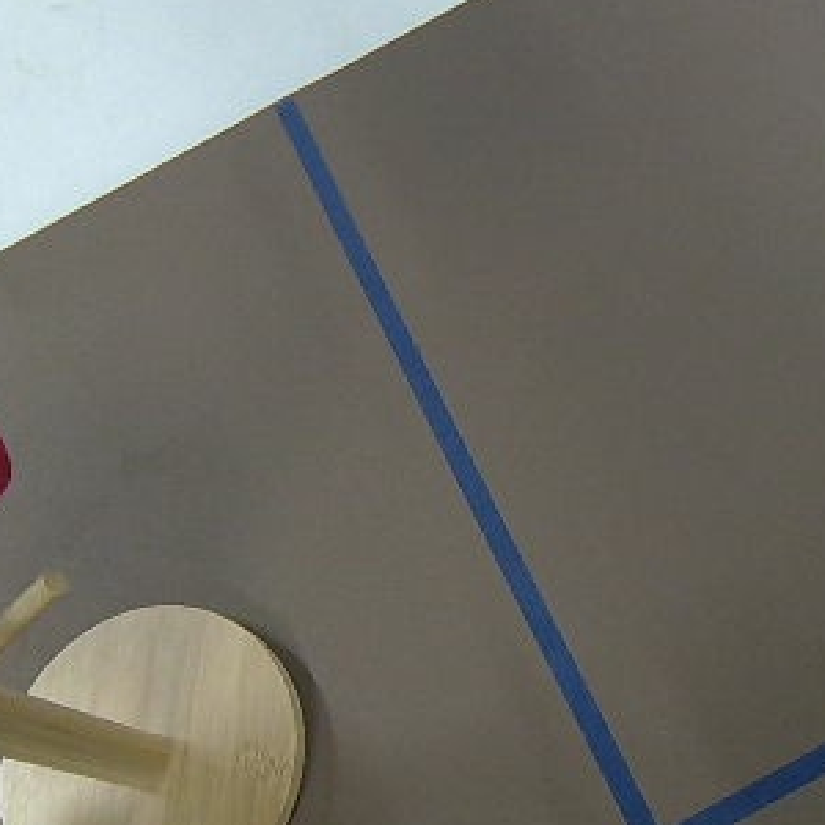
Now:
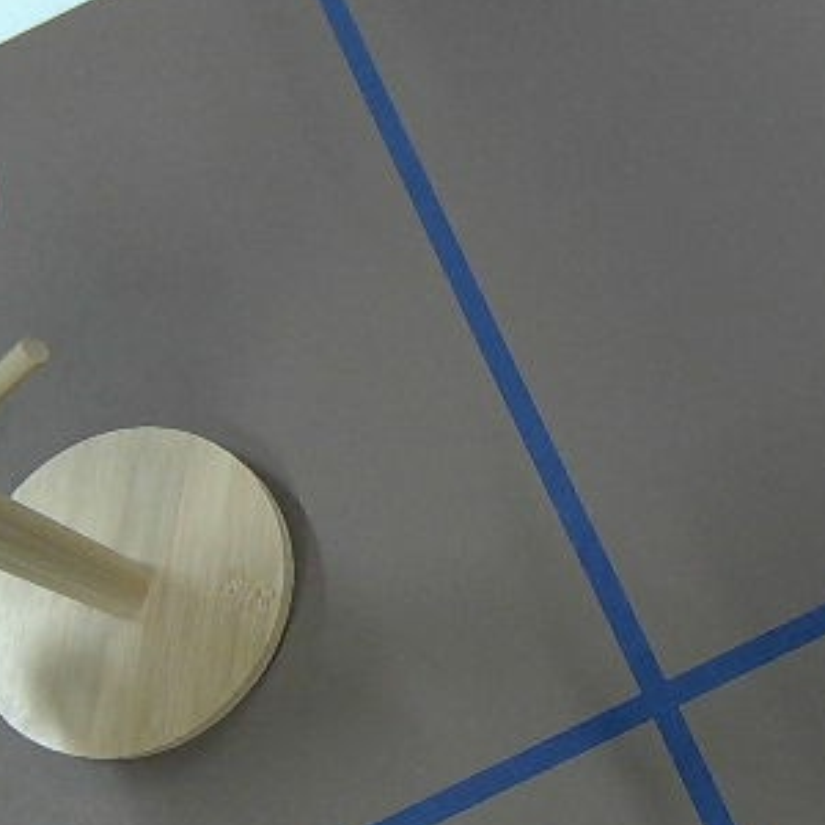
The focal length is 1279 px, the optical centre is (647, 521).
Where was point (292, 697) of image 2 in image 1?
out of view
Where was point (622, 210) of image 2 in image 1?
[603, 378]
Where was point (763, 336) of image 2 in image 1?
[740, 494]
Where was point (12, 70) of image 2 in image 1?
[30, 265]
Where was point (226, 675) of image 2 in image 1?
out of view
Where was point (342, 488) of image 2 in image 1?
[349, 655]
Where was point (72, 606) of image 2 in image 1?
[98, 784]
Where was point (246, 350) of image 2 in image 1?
[255, 525]
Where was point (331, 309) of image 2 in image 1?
[333, 483]
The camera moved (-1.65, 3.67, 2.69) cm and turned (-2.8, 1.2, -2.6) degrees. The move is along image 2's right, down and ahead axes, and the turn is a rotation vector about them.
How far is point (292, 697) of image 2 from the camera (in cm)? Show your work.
Match in image 1: out of view, so can't triangulate
Depth by eye ≈ 47.5 cm
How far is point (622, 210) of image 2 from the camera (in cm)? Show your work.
Match in image 1: (603, 378)
Lens distortion: small
Corrected for the turn = (603, 378) rotated by (2.8, -1.2, 2.6) degrees = (584, 312)
Parallax in y = 312 − 210 = 102 px
Pixels from centre = 312 − 521 = -209 px
Depth = (focal length × move down − pixels from centre × move ahead) / parallax = (1279 × 3.67 − (-209) × 2.69) / 102 = (4693.93 − (-562.21)) / 102 = 5256.14 / 102 = 51.5 cm
